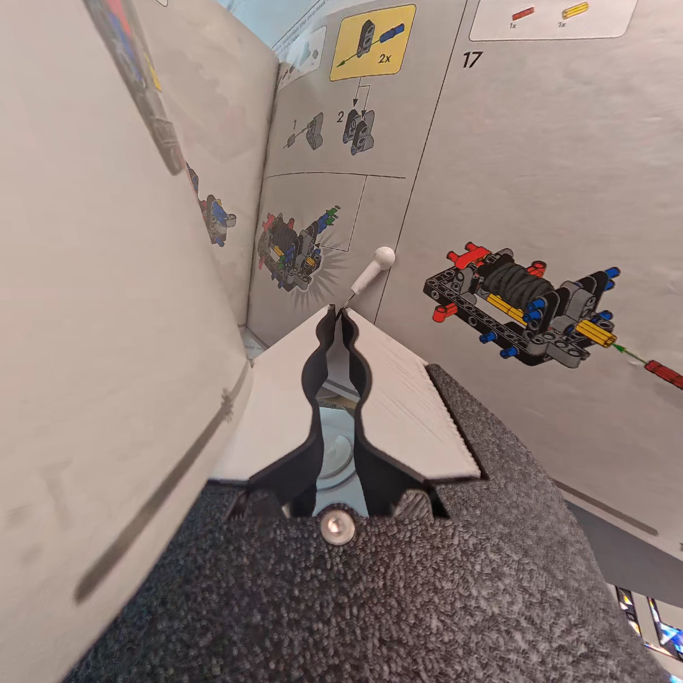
From where this photo was taken, how far away is point x=147, y=513?
A. 0.7 cm B. 2.5 cm C. 1.3 cm D. 4.9 cm
D.
How far off is the loose page at x=86, y=254 from whoever took this picture?
A. 17.8 cm B. 9.0 cm C. 2.3 cm D. 4.5 cm
D.
What's the camera depth reading for the pin at x=371, y=271?
A. 14.0 cm B. 3.1 cm C. 6.6 cm D. 1.5 cm
A.
How far off is the booklet at x=521, y=160 from whoever took this picture?
A. 51.2 cm B. 11.0 cm C. 23.7 cm
B.
What's the depth to point x=578, y=84?
A. 17.1 cm B. 29.3 cm C. 50.1 cm D. 10.0 cm
D.
I want the depth gap: how far behind point x=468, y=514 is point x=337, y=334?
A. 9.2 cm B. 2.3 cm C. 1.1 cm D. 4.6 cm
A.
Depth ordering question: point x=190, y=157 in front of point x=435, y=411 relative to the camera?
A. No B. Yes
A.
